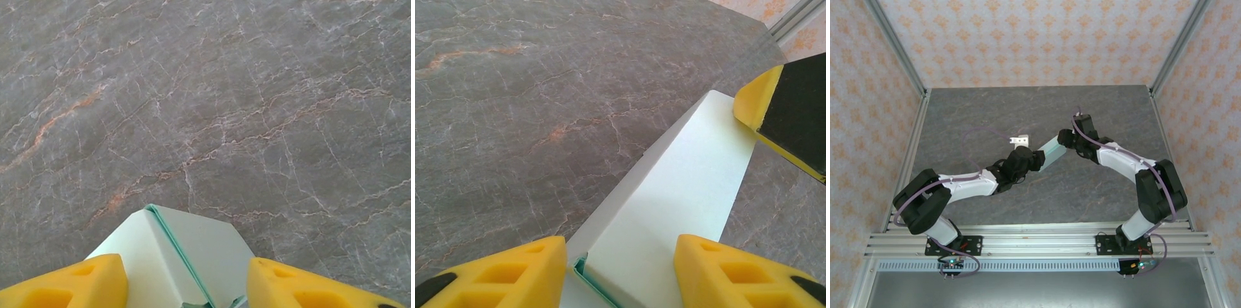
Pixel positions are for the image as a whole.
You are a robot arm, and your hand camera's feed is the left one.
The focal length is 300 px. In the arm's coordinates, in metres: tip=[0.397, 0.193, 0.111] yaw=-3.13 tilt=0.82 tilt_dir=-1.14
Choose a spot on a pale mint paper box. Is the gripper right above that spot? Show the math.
Pale mint paper box: at (144, 284)
Where the gripper would land: (190, 270)
Offset right in the picture: about -0.013 m
Offset up in the picture: about -0.004 m
Picture right, in the arm's axes = (cos(yaw), sin(yaw)) = (cos(-3.13), sin(-3.13)) = (-1.000, -0.012)
Picture up, in the arm's axes = (-sin(yaw), cos(yaw)) = (0.012, -1.000)
Move = offset right * picture right + offset up * picture up = -0.013 * (-1.000, -0.012) + (-0.004) * (0.012, -1.000) = (0.013, 0.004) m
New position = tip + move = (0.397, 0.193) + (0.013, 0.004) = (0.410, 0.197) m
Length of the move = sqrt(0.013^2 + 0.004^2) = 0.014 m
Lined up (within 0.02 m)? 0.014 < 0.02, so yes
